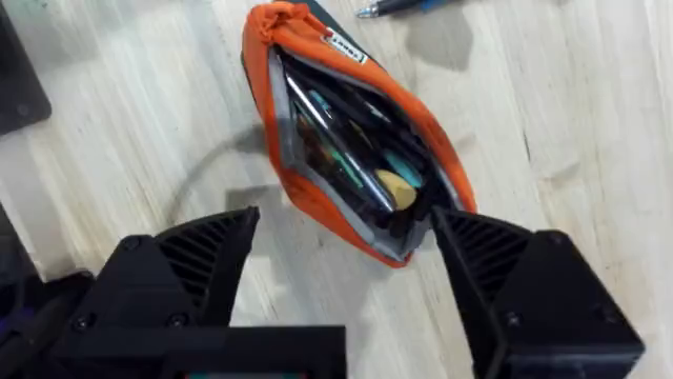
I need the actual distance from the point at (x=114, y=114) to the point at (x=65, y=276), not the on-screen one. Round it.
15cm
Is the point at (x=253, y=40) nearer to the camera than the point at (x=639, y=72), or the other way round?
the point at (x=253, y=40)
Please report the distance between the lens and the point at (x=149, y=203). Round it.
33cm
